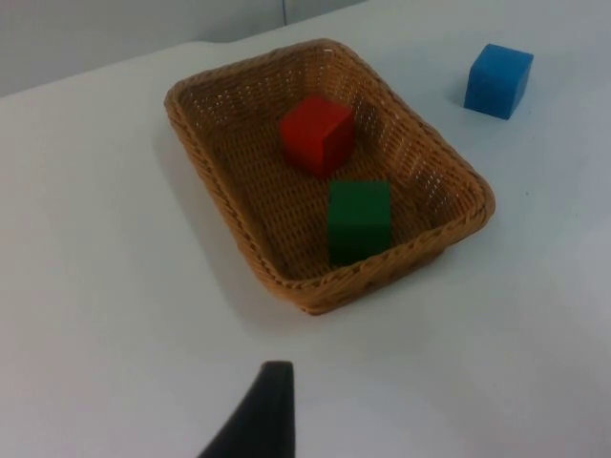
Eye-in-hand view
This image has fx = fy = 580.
The red cube at pixel <317, 135> is how far from the camera? -> It's about 515 mm away.
The red cube at pixel <317, 135> less wide than 90 mm? -> yep
From the camera, how far is the basket at pixel <326, 297>? -> Maybe 411 mm.
